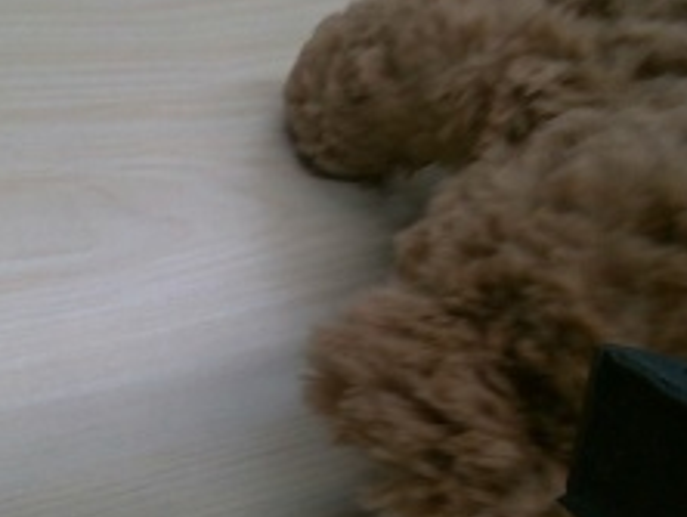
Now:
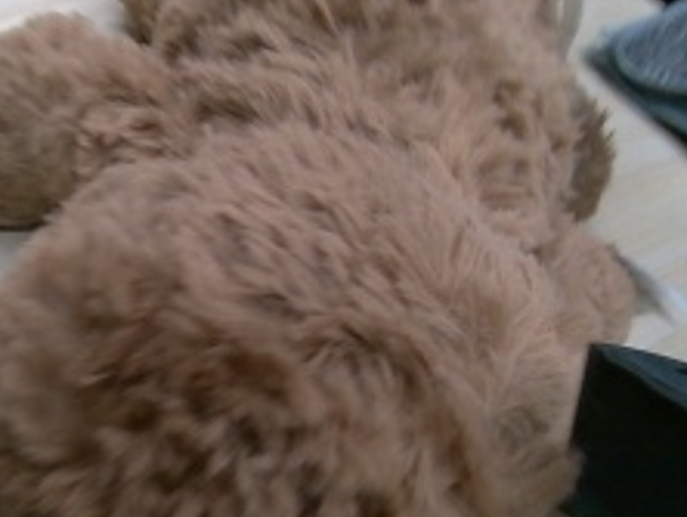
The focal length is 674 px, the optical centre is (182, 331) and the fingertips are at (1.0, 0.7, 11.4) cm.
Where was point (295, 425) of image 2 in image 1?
out of view
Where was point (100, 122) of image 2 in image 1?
[523, 73]
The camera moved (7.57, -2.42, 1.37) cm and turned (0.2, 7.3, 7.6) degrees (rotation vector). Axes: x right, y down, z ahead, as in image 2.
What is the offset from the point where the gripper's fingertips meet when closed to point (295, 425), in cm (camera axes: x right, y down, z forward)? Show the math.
Same point in image 1: out of view, so can't triangulate
Depth ≈ 8.7 cm
Right of the camera = (x - centre x) · depth / focal length = (295 - 182) · 8.7 / 674 = 1.5 cm
Down from the camera = (y - centre y) · depth / focal length = (425 - 331) · 8.7 / 674 = 1.2 cm
Offset = (right, down, depth) - fingertips = (1.5, 1.2, 8.7) - (1.0, 0.7, 11.4) = (0.5, 0.5, -2.7) cm
Between the fingers? maybe
